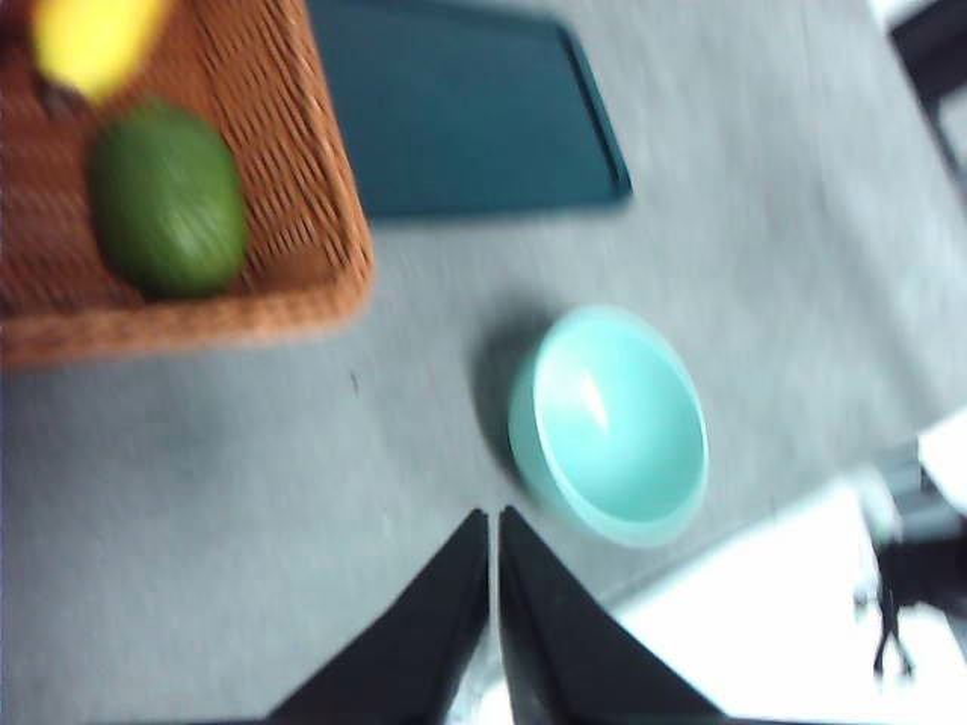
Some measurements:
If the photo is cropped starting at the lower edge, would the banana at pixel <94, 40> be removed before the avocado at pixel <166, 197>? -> No.
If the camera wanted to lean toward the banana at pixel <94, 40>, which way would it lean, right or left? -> Left.
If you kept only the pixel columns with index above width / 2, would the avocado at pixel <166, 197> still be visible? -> No.
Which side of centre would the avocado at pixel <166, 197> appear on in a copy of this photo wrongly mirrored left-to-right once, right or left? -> Right.
